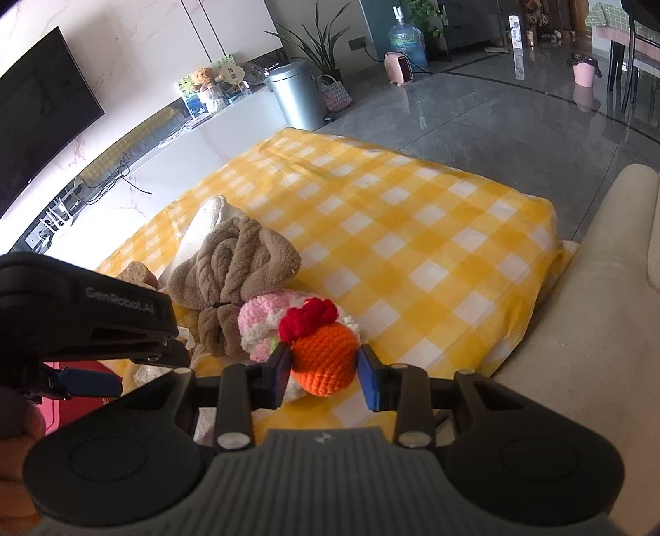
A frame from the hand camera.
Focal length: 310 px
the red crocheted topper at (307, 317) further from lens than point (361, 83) no
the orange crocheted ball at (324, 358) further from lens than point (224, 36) no
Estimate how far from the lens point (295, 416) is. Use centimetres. 22.1 cm.
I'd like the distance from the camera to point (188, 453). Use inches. Roughly 1.9 in.
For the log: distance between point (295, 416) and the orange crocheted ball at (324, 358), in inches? About 4.6 in.
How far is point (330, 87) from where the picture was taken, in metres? Looks like 1.567 m.
